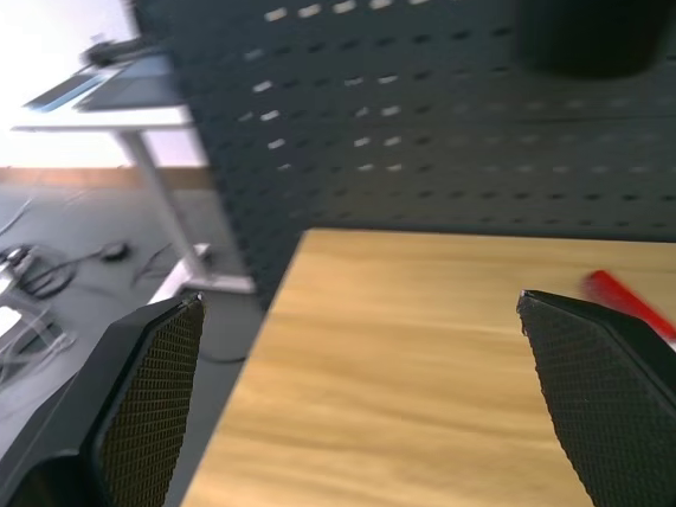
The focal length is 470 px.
**Question:** Quick one: depth of the point at <501, 65> in m? Roughly is fine. Tell me briefly.
**Answer:** I'd say 0.29 m.

**Question:** Quick one: depth of the point at <178, 62> in m? Roughly is fine. Tell me briefly.
**Answer:** I'd say 0.35 m.

**Question:** Quick one: depth of the screwdriver handle at <624, 294> in m? Roughly is fine. Tell me briefly.
**Answer:** I'd say 0.30 m.

**Question:** Quick one: depth of the point at <367, 177> in m? Roughly is fine. Tell me briefly.
**Answer:** I'd say 0.37 m.

